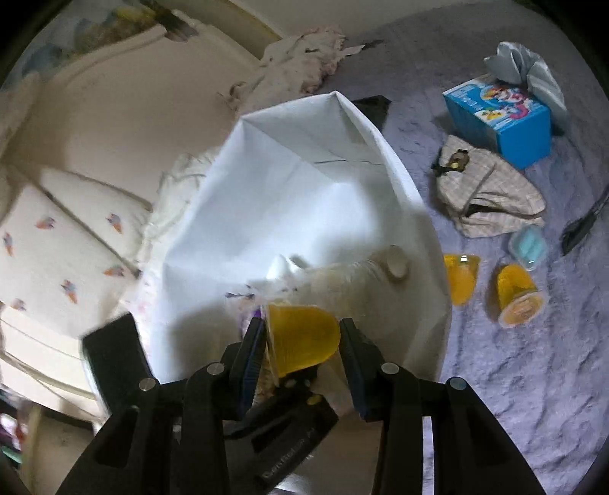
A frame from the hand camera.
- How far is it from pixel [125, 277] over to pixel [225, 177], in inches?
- I'd say 15.3 in.
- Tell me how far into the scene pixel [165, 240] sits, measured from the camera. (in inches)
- The camera is 16.2 in from pixel [165, 240].
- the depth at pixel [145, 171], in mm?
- Somewhere near 499 mm.
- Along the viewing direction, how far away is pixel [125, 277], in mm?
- I'd estimate 407 mm.
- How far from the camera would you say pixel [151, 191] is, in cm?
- Close to 51.2 cm.
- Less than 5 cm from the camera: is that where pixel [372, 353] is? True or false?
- False.
